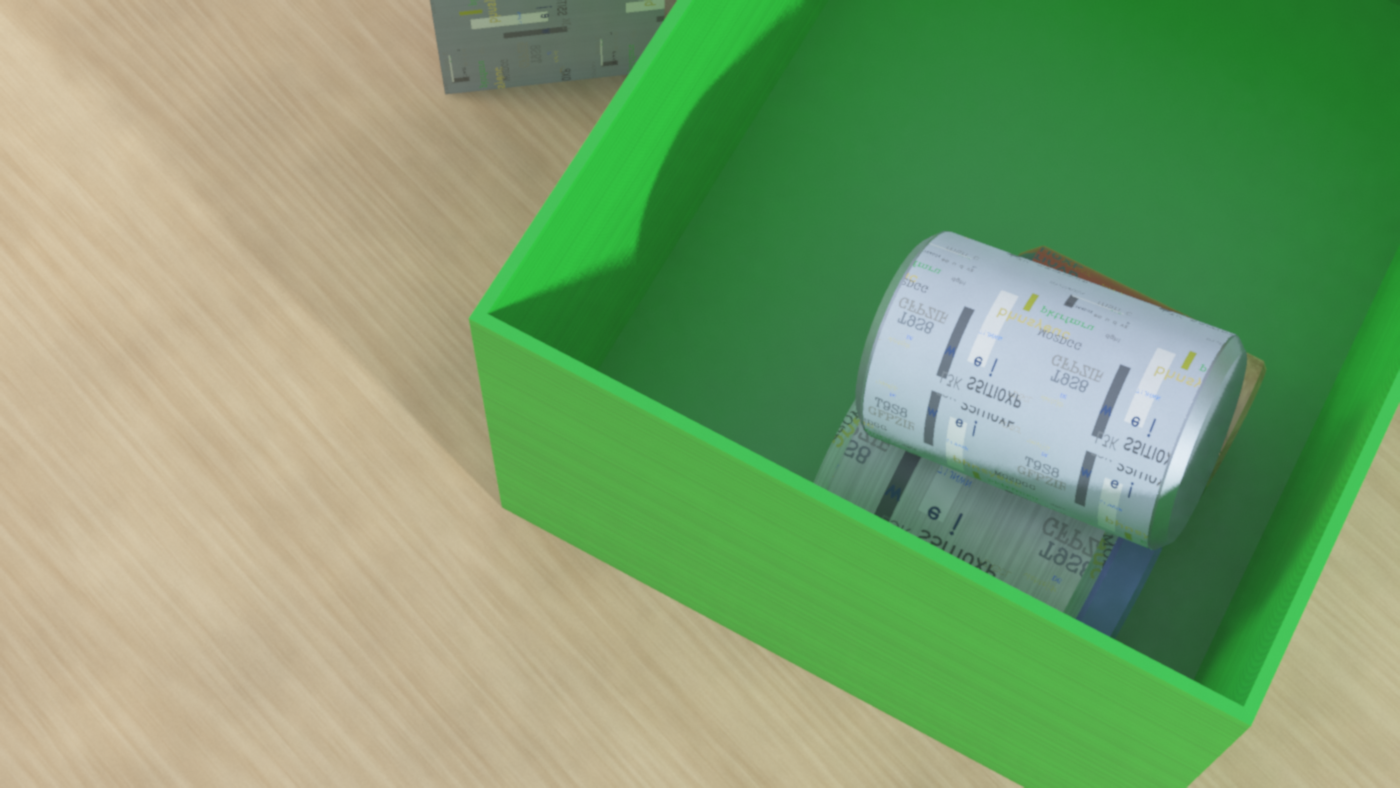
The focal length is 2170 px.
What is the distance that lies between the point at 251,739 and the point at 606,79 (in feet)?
0.99

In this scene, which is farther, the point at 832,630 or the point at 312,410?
the point at 312,410

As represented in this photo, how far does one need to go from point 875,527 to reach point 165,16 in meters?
0.42

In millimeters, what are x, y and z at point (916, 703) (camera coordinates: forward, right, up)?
(762, 76, -109)

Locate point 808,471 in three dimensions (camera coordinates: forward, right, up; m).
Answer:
(0.824, 0.041, -0.029)

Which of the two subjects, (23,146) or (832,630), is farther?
(23,146)

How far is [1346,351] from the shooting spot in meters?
0.85

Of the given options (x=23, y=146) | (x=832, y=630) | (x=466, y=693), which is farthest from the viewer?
(x=23, y=146)

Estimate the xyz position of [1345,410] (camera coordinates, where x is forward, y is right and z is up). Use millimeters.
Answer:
(753, 224, -6)

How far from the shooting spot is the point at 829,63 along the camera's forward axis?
2.932ft

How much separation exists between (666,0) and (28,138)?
266 mm

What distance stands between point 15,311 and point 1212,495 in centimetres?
46.7

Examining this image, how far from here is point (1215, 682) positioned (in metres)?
0.72

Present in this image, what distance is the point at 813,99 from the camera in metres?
0.89

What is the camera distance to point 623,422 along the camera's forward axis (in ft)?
2.20

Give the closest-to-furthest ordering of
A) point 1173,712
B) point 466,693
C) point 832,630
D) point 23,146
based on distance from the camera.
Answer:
1. point 1173,712
2. point 832,630
3. point 466,693
4. point 23,146

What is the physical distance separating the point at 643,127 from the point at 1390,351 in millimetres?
257

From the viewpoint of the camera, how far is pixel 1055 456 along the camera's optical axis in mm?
682

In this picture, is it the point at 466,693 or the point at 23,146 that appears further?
the point at 23,146

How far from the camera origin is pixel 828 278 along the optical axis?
2.807ft

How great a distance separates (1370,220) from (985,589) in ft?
1.07

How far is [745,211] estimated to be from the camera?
86.6cm

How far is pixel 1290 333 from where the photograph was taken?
85.1cm
